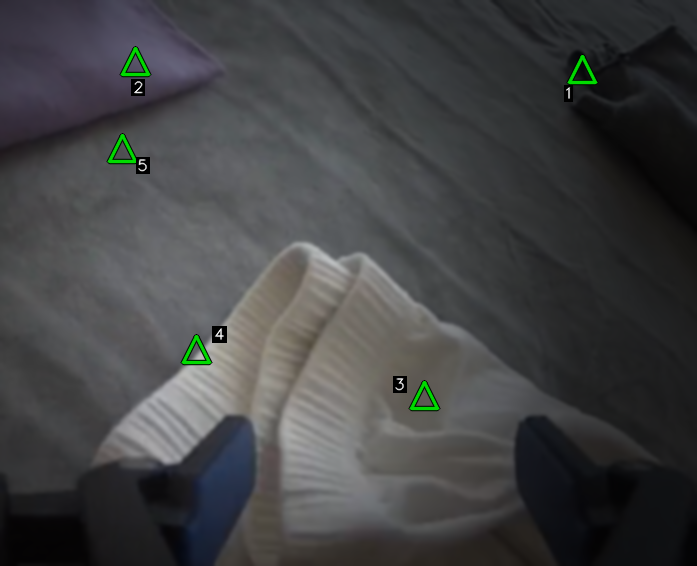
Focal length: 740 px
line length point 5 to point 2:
34 mm.
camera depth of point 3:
227 mm.
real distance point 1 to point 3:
374 mm.
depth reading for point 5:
240 mm.
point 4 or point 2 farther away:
Point 2.
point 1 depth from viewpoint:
511 mm.
